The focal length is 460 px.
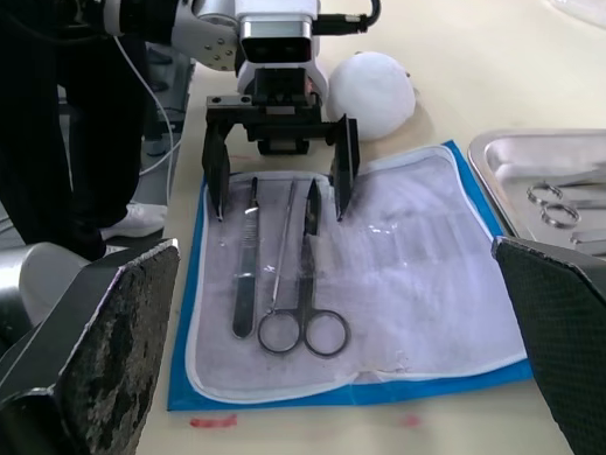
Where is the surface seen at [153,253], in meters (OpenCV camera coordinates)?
(-0.027, 0.005, 0.083)

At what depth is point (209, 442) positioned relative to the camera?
7.71 inches

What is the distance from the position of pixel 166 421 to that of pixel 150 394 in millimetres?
138

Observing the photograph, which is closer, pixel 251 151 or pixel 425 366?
pixel 425 366

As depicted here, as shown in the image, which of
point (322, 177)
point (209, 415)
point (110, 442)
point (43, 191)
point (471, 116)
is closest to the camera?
point (110, 442)

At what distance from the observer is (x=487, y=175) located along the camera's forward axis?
32.1 cm

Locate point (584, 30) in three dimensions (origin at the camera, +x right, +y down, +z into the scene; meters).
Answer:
(0.352, -0.246, 0.567)

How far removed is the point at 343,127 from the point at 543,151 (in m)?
0.159

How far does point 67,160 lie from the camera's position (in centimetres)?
84.8

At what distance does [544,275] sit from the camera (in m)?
0.081

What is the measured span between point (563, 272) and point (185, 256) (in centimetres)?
22.1

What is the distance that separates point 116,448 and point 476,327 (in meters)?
0.203

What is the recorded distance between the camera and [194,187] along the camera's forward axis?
315mm

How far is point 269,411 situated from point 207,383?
31mm

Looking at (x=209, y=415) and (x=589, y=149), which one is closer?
(x=209, y=415)

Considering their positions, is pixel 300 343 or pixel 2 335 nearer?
pixel 300 343

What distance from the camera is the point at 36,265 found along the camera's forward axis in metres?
0.381

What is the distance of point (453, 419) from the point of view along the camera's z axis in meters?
0.210

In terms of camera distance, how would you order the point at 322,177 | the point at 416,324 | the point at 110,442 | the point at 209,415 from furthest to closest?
the point at 322,177
the point at 416,324
the point at 209,415
the point at 110,442

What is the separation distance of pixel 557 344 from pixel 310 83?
0.857ft

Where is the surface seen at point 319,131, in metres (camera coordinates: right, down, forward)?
(0.012, -0.069, 0.328)

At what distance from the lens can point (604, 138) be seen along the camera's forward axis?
35.2cm

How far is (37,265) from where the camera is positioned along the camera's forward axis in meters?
0.383
